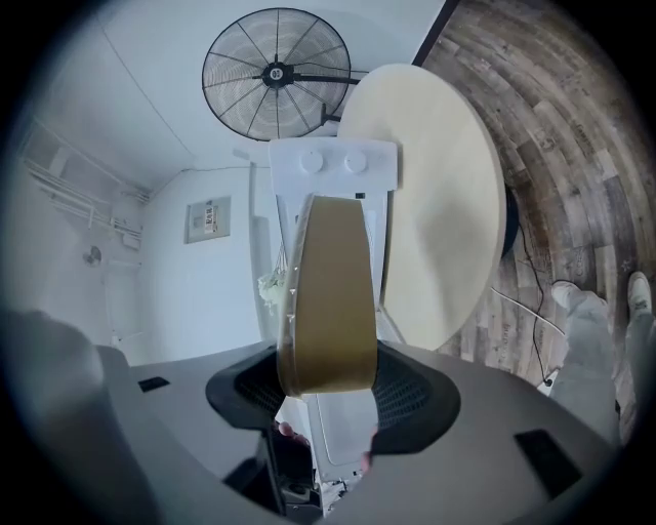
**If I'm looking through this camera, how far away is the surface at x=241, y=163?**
I'd estimate 55 in.

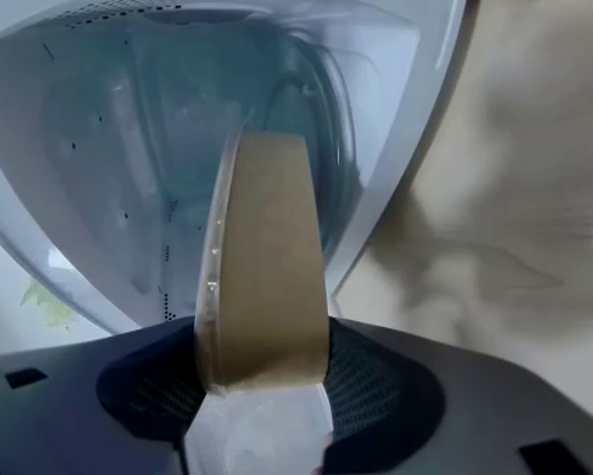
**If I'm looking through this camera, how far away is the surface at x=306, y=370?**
I'd estimate 3 in.

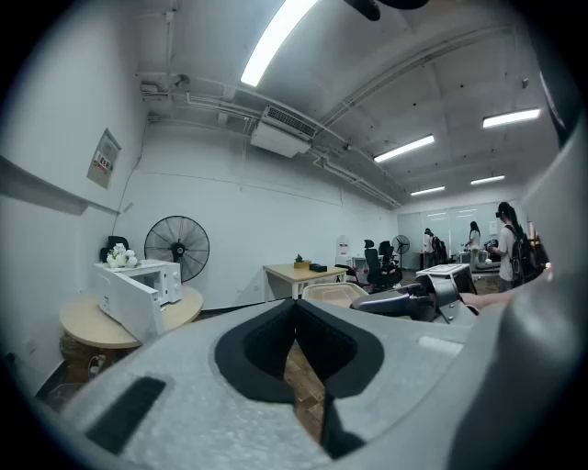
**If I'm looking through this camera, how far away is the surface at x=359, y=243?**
I'd estimate 163 in.

